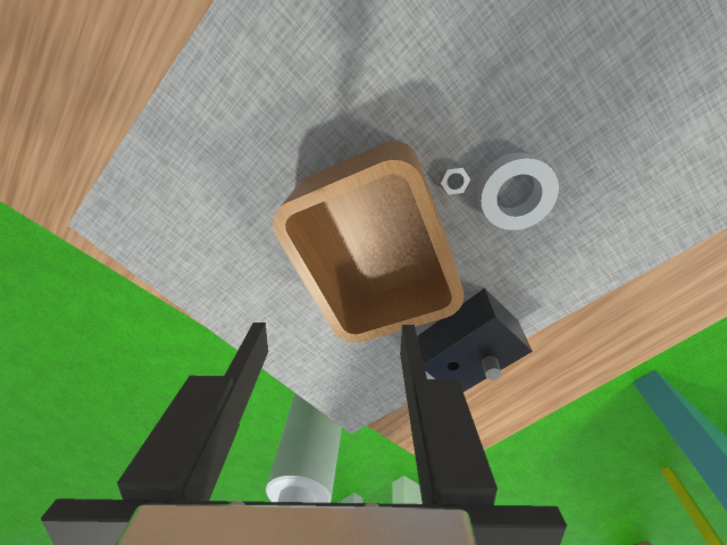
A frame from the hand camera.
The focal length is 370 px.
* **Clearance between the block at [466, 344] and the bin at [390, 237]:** 0.04m
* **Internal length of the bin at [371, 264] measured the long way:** 0.11m
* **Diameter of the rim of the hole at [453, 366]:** 0.01m
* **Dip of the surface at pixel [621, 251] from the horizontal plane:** 0 deg
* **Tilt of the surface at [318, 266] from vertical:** 0 deg
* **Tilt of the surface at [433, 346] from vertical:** 0 deg
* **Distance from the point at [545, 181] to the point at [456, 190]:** 0.06m
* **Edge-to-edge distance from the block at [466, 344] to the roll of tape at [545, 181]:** 0.07m
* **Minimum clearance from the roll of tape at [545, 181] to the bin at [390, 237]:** 0.03m
